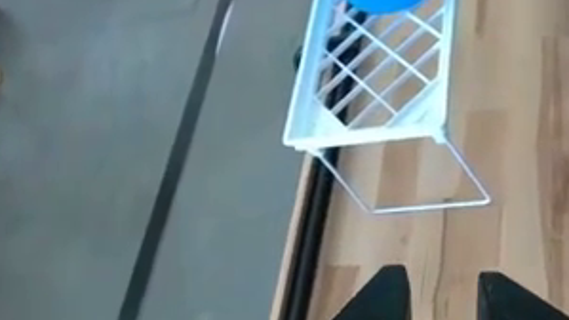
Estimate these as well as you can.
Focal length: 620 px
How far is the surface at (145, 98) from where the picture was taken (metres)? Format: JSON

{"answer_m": 2.39}

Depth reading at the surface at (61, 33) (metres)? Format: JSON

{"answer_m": 2.94}

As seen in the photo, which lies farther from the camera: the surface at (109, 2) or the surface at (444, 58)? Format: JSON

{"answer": "surface at (109, 2)"}

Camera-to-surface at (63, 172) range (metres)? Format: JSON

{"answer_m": 2.42}

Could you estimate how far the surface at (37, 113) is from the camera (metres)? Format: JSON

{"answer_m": 2.72}

